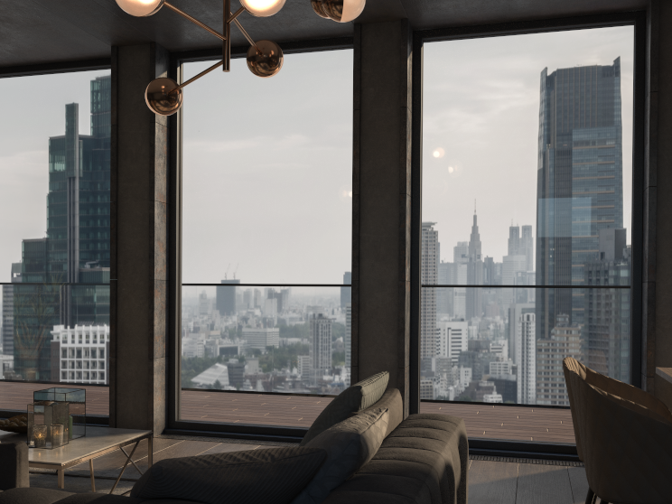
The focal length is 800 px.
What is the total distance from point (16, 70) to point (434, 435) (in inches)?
207

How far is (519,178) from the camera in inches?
224

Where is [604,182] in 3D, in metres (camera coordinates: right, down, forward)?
(1.81, -0.46, 5.55)

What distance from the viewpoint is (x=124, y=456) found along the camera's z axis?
5.24 meters

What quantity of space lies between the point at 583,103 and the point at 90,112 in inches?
150

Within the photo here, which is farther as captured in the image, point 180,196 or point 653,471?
point 180,196

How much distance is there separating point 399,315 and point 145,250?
201cm

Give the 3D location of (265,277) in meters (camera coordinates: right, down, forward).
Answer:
(-0.54, 0.20, 6.09)

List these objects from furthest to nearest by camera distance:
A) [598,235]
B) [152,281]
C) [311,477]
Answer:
[152,281] → [598,235] → [311,477]

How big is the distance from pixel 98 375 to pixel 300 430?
69.7 inches

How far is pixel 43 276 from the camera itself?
21.5 feet

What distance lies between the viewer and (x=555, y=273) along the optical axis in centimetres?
560

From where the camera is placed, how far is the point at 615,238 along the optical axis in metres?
5.52

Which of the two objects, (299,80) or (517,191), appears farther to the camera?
(299,80)

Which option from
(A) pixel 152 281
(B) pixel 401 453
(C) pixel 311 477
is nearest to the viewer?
(C) pixel 311 477

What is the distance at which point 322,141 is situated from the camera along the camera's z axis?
6.04 m

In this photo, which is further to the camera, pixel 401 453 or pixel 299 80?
pixel 299 80

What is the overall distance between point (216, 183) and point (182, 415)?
6.05ft

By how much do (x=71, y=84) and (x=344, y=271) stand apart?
2.79 metres

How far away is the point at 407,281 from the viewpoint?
563cm

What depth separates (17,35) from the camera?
589cm

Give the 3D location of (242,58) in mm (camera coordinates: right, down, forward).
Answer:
(-725, -1492, 6221)

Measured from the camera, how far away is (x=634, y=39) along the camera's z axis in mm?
5555
